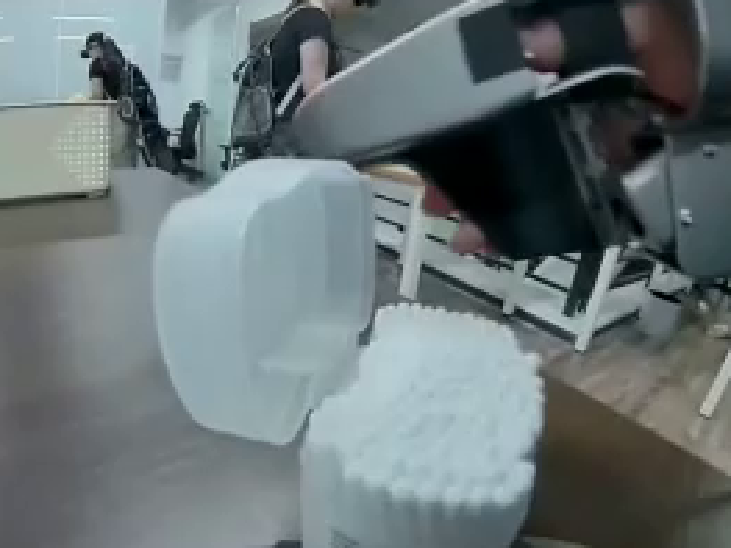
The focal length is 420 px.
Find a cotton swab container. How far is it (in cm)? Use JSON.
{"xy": [409, 516], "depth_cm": 7.1}
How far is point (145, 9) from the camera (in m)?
3.271
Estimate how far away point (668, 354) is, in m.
2.446
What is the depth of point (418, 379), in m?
0.093
